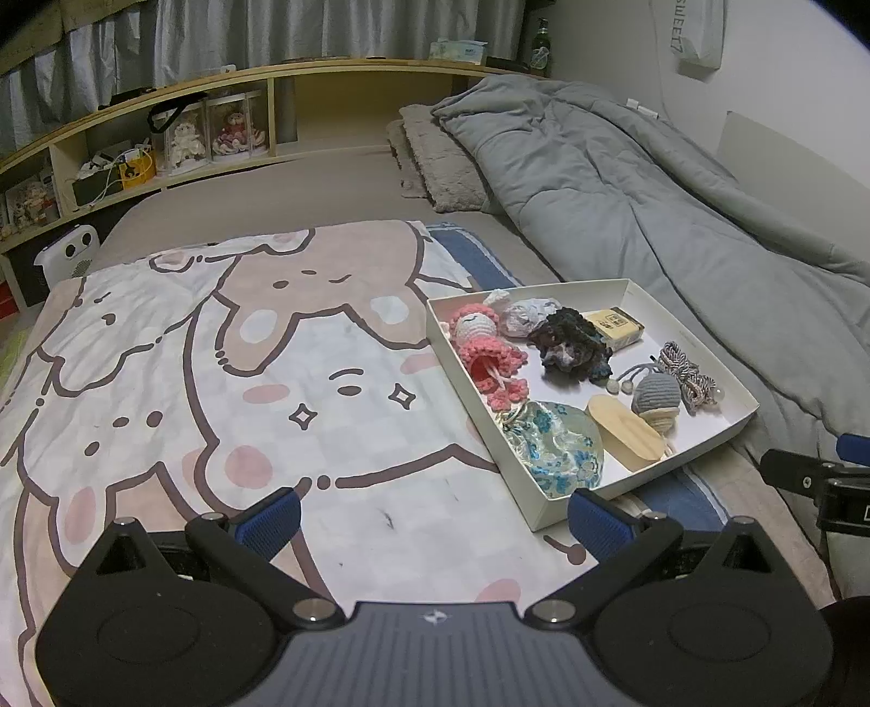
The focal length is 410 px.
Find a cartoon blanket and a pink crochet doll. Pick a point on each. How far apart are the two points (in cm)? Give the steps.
Cartoon blanket: pixel (182, 384), depth ~ 38.3 cm
Pink crochet doll: pixel (490, 359), depth ~ 39.5 cm
Gap in the image plane ~ 33.1 cm
Depth gap = 39.5 - 38.3 = 1.2 cm
Total distance = sqrt(gap in the image plane**2 + depth gap**2) = sqrt(33.1**2 + 1.2**2) = 33.1 cm
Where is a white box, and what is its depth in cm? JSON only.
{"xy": [666, 330], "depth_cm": 48.3}
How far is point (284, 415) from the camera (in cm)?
37.5
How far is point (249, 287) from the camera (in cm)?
51.6
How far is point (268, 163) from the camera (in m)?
0.94
